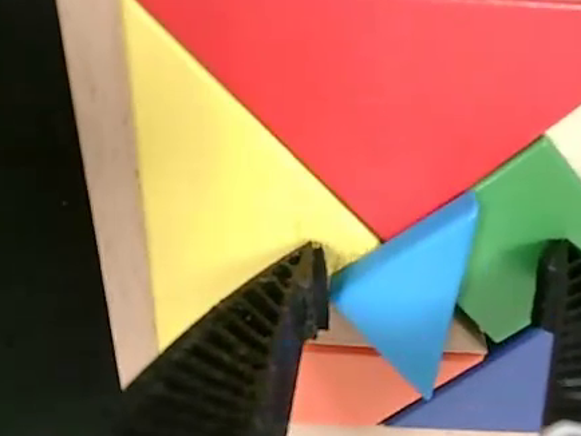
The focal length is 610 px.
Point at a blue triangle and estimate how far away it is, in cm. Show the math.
Pixel: (406, 292)
Opposite edges: (347, 268), (457, 298)
Apparent size = sqrt((457 - 347)^2 + (298 - 268)^2) = 114 px
Physical size: about 2.3 cm
Distance = focal length * physical size / apparent size = 610 * 2.3 / 114 = 12.3 cm
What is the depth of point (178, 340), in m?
0.098
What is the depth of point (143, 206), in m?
0.119
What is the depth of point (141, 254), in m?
0.124
